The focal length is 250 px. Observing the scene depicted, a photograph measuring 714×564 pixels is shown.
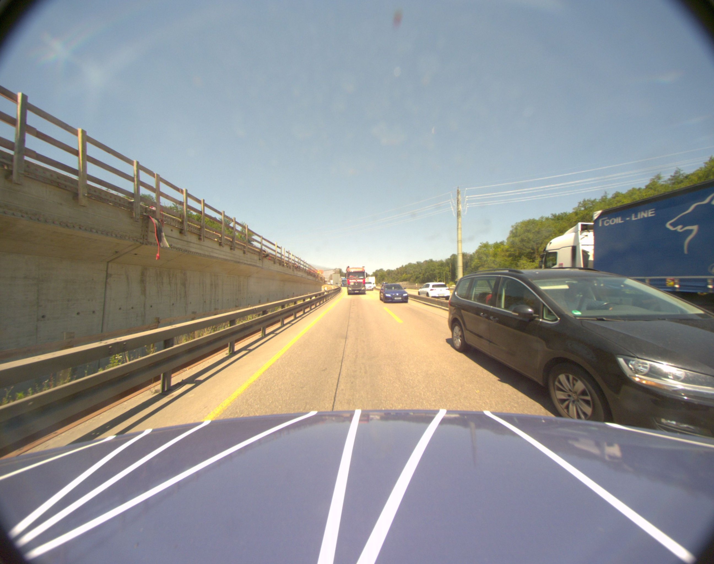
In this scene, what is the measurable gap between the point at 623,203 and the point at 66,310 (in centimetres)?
10266

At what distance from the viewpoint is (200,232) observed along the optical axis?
10.1m

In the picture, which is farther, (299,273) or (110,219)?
(299,273)

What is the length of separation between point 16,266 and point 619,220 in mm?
17872

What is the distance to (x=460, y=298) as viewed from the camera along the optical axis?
18.4ft

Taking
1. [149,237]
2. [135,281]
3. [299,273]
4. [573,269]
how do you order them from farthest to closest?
[299,273] > [573,269] > [135,281] > [149,237]

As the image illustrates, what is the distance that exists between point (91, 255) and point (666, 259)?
15.9m

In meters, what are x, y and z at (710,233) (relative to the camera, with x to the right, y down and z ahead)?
(8.83, -1.28, 6.30)

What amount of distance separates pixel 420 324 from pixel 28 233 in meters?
10.5

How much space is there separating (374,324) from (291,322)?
3903 mm

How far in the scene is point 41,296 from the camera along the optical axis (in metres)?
5.95

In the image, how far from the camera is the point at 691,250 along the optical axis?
6645mm

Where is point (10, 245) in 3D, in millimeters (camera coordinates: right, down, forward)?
(-6996, -789, 5034)

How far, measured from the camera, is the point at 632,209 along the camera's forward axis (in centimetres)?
811

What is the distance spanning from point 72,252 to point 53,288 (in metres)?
1.04

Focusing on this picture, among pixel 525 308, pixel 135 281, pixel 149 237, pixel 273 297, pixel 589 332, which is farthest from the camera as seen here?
pixel 273 297

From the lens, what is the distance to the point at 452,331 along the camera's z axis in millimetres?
5499

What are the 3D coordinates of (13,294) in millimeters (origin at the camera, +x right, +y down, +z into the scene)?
(-7525, 213, 5468)

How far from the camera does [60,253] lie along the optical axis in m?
5.94

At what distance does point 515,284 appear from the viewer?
433 centimetres

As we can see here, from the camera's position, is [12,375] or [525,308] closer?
[525,308]

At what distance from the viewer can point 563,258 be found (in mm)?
10730

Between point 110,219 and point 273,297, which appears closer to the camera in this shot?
point 110,219
